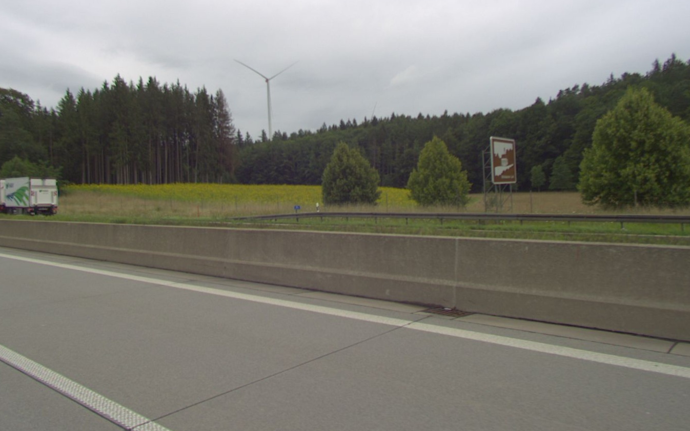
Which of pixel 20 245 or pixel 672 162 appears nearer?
pixel 20 245

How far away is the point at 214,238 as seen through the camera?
10.6 metres

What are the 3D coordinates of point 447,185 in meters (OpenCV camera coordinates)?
(7.57, -2.24, 39.28)

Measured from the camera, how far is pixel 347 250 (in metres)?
8.53

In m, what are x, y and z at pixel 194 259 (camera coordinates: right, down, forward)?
(-3.26, 0.93, 10.85)

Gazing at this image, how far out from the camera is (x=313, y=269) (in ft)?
29.1

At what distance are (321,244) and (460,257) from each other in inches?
99.0

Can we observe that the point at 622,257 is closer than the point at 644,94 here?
Yes

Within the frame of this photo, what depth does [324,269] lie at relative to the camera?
872 centimetres

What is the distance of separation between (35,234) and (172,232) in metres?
7.82

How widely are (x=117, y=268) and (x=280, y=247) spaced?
4539 millimetres

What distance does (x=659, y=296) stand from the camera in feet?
19.8

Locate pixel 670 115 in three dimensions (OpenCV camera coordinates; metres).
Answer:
(18.53, -5.63, 31.30)

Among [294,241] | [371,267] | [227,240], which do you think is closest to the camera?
[371,267]

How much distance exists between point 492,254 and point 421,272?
105 centimetres

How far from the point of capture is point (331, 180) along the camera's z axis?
45.6 m

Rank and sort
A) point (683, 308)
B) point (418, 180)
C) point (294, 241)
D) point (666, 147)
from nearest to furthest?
point (683, 308) → point (294, 241) → point (666, 147) → point (418, 180)

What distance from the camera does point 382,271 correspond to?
8.11 meters

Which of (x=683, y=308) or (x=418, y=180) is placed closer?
(x=683, y=308)

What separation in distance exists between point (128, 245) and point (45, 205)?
128 ft

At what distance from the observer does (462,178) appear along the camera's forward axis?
40516 mm

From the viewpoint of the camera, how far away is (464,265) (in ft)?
24.0

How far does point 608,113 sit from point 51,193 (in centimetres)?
4500
